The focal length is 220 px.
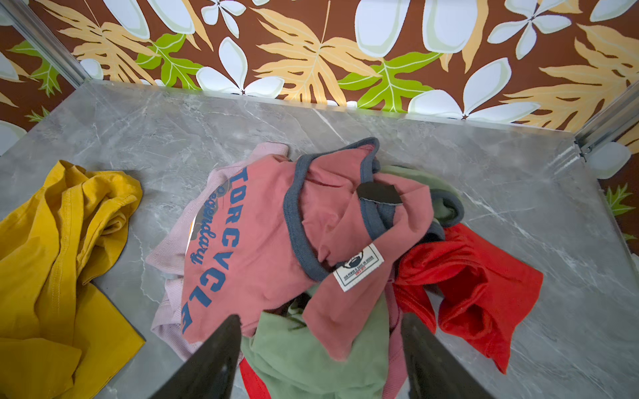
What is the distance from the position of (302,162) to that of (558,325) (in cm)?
36.1

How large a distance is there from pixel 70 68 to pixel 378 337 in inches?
35.87

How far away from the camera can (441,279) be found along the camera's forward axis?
197 millimetres

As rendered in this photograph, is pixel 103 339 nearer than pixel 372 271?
No

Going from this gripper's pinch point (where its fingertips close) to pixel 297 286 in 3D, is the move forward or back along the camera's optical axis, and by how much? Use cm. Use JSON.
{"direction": "forward", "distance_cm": 11.0}

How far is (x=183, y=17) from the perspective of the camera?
17.25 inches

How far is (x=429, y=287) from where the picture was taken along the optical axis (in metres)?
0.291

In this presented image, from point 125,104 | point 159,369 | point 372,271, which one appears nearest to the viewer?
point 372,271

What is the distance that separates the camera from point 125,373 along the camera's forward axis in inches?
10.74

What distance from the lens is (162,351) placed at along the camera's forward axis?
0.282 metres

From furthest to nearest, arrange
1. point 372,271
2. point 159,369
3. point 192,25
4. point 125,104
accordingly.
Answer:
point 125,104 > point 192,25 > point 159,369 > point 372,271

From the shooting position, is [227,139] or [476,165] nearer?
[476,165]

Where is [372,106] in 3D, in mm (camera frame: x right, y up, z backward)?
(118, 192, -499)

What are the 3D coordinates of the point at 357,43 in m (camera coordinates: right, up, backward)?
(0.069, 0.264, -0.405)

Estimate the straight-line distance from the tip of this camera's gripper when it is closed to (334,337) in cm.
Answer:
9.5

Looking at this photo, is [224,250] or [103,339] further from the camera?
[103,339]

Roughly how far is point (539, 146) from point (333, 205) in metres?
0.445

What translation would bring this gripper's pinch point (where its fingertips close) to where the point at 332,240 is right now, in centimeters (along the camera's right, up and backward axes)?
(1.3, 1.5, -10.5)

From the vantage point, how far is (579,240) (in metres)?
0.321

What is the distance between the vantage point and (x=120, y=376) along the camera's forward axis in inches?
10.71

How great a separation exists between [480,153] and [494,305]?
0.875ft

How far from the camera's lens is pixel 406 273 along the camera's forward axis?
20.2 centimetres

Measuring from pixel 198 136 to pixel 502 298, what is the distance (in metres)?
0.552

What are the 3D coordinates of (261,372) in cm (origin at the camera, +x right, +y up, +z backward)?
(-5.8, -16.4, -22.5)

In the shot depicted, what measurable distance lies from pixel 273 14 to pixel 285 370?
494 mm

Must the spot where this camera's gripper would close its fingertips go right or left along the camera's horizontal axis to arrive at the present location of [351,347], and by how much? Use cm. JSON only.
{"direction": "right", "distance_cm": 2.9}

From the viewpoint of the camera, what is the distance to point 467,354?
263mm
